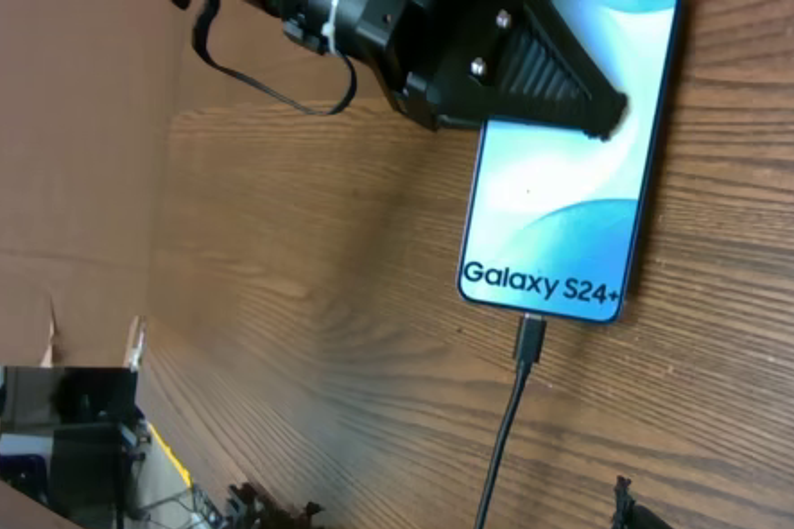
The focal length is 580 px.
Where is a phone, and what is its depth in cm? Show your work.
Position in the image: (560, 180)
Edges: (483, 135), (650, 164)
Apparent span = sqrt((650 - 483)**2 + (164 - 135)**2) = 169 px
Real span ~ 7.6 cm
Depth = focal length * real span / apparent span = 580 * 7.6 / 169 = 26.1 cm
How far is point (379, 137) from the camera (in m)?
0.439
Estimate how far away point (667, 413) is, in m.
0.262
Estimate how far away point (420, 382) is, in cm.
38.8
